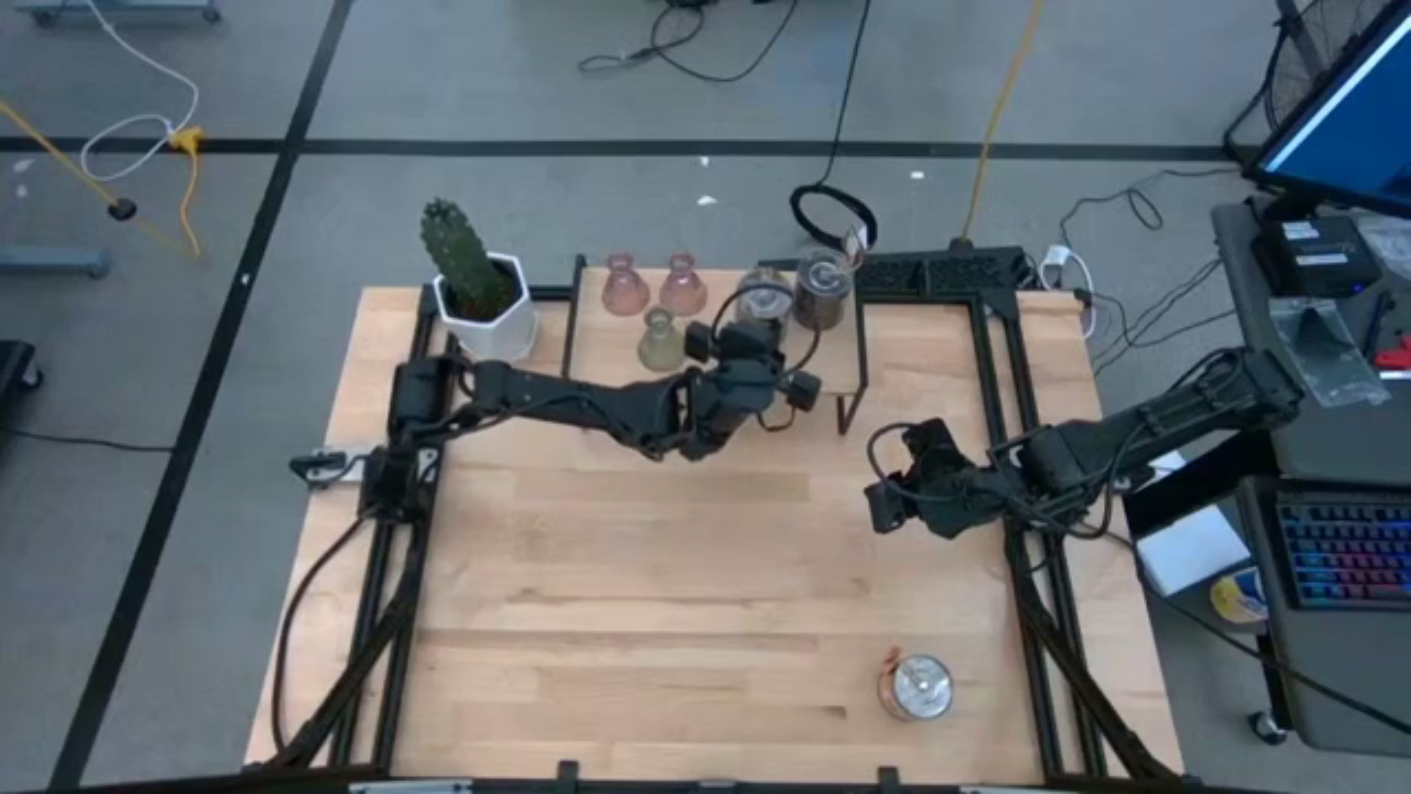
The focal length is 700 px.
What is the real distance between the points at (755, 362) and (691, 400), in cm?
8.9
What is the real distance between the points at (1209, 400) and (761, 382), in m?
0.440
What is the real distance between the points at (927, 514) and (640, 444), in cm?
33.8
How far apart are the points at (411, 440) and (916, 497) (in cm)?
55.5
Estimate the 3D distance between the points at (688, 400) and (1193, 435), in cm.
56.8
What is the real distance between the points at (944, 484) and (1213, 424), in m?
0.331
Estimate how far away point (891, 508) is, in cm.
76.7
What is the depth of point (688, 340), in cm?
88.1
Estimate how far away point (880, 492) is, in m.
0.767
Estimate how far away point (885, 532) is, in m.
0.771
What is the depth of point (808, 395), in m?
0.838
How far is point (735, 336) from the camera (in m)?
0.804
